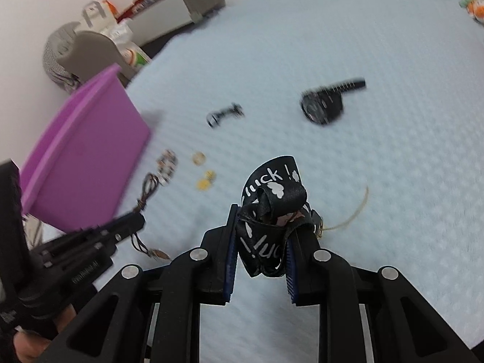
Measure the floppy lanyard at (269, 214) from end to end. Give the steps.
True size ≈ 5.6 cm
Opposite edges: (259, 166), (283, 272)
Apparent size = √((283 - 259)² + (272 - 166)²) = 109 px
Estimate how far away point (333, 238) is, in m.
0.23
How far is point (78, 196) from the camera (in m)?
0.28
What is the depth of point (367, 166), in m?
0.27
